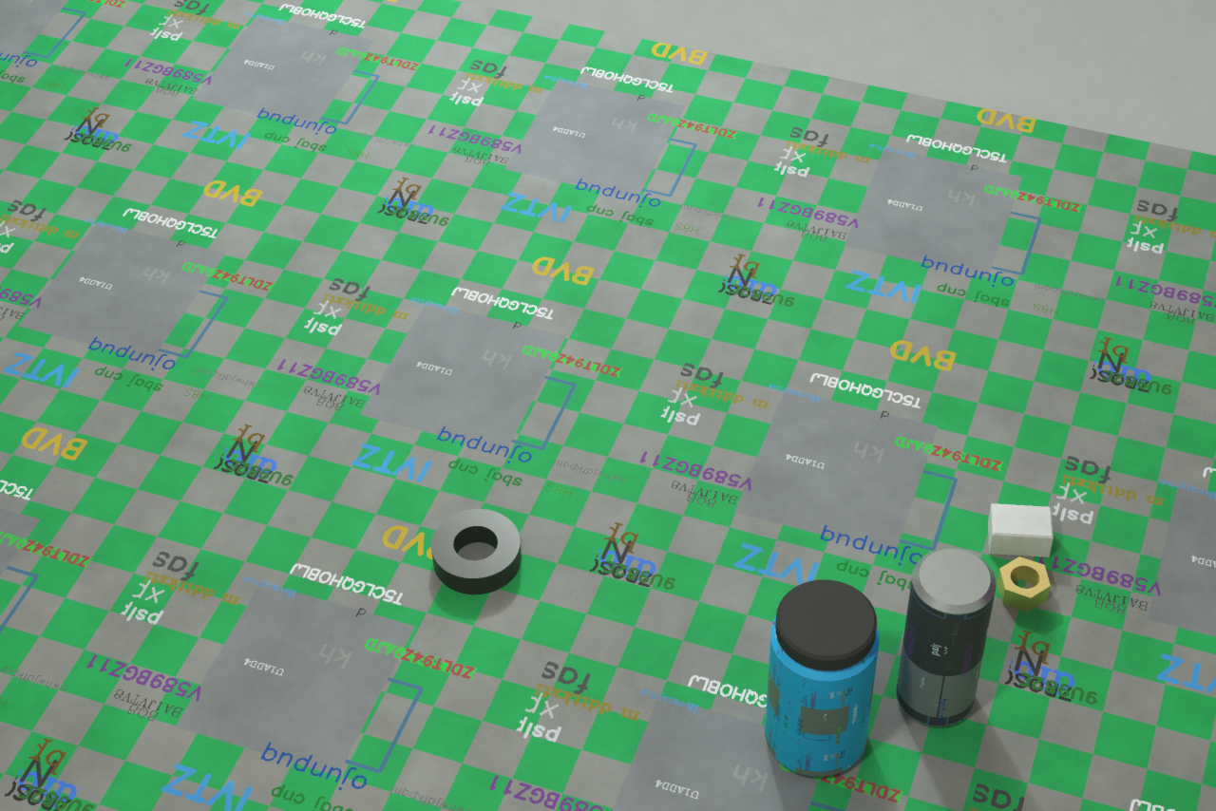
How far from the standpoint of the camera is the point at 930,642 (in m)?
1.331

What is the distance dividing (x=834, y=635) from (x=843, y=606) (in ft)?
0.078

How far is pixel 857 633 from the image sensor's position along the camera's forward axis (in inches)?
50.70

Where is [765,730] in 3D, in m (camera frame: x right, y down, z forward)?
(0.105, 0.218, 1.388)

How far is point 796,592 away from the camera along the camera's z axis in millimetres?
1311

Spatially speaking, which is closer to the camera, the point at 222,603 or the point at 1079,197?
the point at 222,603

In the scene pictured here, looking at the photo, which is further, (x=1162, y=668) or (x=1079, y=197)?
(x=1079, y=197)

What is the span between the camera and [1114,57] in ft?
9.908

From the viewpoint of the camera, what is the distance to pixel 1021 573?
1476 millimetres

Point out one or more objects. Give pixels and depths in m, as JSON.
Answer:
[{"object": "jar", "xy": [821, 677], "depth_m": 1.289}, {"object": "nut", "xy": [1028, 575], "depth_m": 1.476}]

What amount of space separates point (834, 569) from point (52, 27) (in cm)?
94.7

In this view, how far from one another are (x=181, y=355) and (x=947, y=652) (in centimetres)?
67.2

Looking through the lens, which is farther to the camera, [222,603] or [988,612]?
[222,603]

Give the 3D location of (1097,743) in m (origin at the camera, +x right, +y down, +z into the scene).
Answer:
(0.327, 0.226, 1.388)

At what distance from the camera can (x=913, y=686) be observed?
4.511 feet

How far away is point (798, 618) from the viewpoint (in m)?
1.297

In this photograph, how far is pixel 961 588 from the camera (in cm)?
131.1

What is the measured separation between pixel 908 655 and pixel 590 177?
59.6 centimetres
